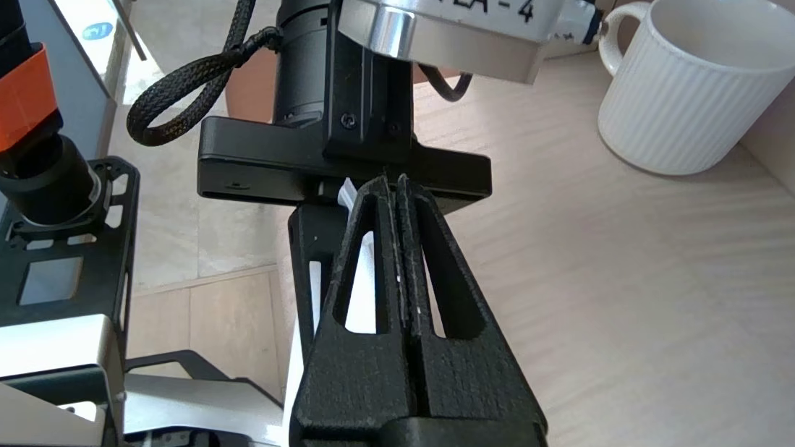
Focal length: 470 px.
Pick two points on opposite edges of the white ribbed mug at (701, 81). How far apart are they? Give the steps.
Physical span ≈ 12.2 cm
Edges: (617, 8), (751, 125)
Apparent span = √((751 − 617)² + (125 − 8)²) = 178 px
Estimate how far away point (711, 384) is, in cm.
25.4
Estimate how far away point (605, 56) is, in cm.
37.2
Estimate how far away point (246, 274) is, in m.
1.205
